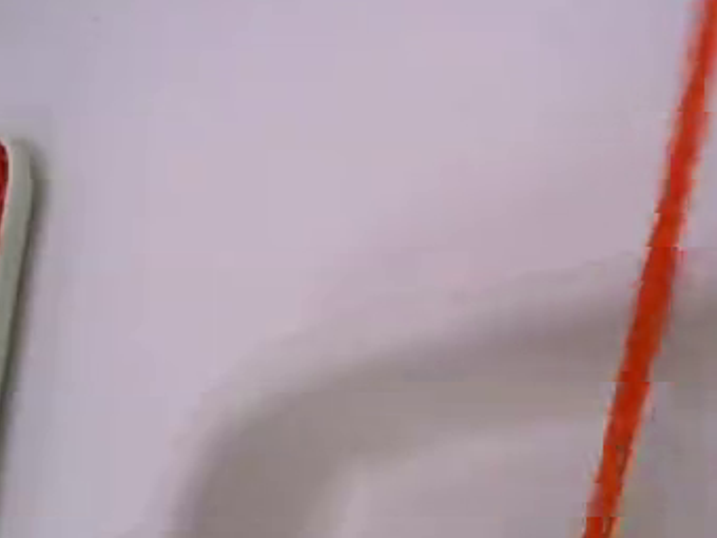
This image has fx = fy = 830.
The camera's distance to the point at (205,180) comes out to 29.2 cm.
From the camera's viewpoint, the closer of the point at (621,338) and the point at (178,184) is the point at (621,338).
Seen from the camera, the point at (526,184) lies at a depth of 21.9 cm.
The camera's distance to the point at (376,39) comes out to 27.0 cm.
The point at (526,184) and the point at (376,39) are 8.2 cm apart.
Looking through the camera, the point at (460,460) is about 19.9 cm away.
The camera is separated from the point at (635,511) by 17.1 cm.
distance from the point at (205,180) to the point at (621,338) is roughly 17.0 cm
